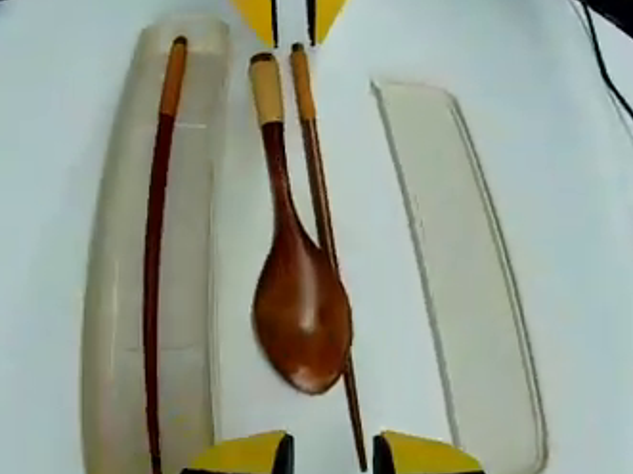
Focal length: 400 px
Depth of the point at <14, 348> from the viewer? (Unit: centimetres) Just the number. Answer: 13.2
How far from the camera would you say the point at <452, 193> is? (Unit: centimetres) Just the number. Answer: 21.2
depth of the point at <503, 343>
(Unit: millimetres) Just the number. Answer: 182
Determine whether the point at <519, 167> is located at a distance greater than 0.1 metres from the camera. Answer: yep
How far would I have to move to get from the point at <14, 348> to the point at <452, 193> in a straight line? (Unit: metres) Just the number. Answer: 0.230
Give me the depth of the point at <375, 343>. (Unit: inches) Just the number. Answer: 6.7
